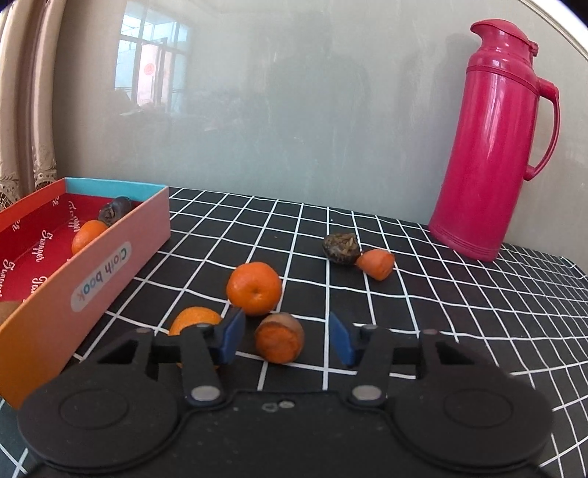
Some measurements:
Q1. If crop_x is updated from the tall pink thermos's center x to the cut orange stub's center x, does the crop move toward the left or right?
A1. left

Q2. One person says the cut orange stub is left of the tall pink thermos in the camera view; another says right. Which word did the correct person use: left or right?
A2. left

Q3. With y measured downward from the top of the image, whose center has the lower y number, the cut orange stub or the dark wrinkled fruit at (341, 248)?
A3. the dark wrinkled fruit

